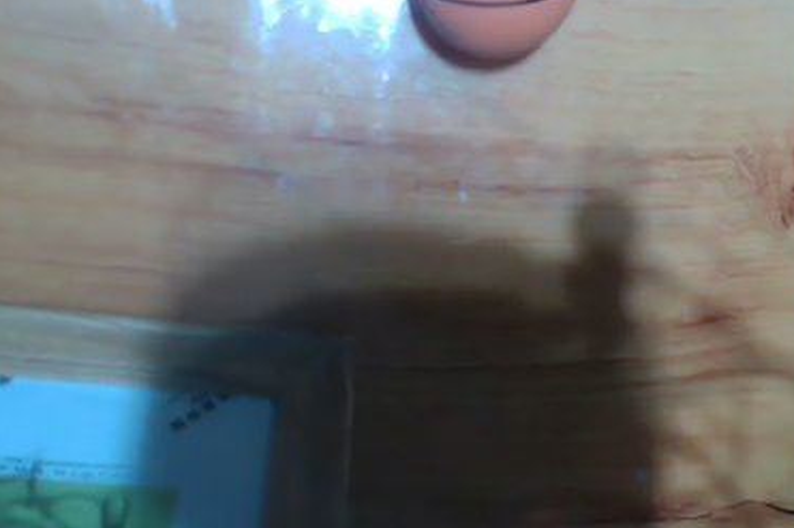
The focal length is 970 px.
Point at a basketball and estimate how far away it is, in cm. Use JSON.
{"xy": [495, 20], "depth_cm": 33.2}
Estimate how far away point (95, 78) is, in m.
0.374
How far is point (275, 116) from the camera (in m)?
0.383
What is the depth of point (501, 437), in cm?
42.8
